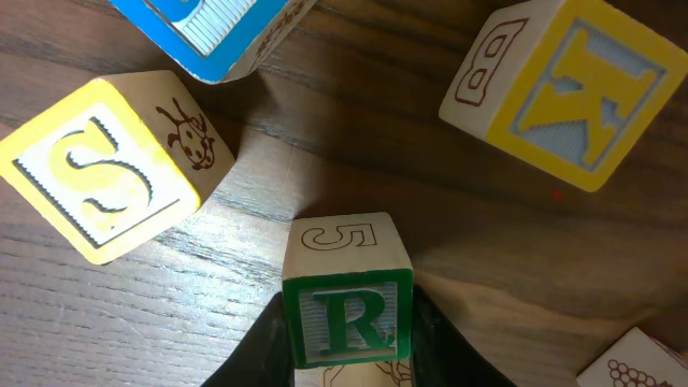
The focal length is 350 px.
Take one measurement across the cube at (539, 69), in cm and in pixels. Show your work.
Real span ≈ 4.1 cm
Edge pixels: (478, 36), (646, 127)
Apparent span = √((646 - 478)² + (127 - 36)²) = 191 px
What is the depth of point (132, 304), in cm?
11.2
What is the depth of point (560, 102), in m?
0.066
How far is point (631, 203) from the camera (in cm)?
11.1
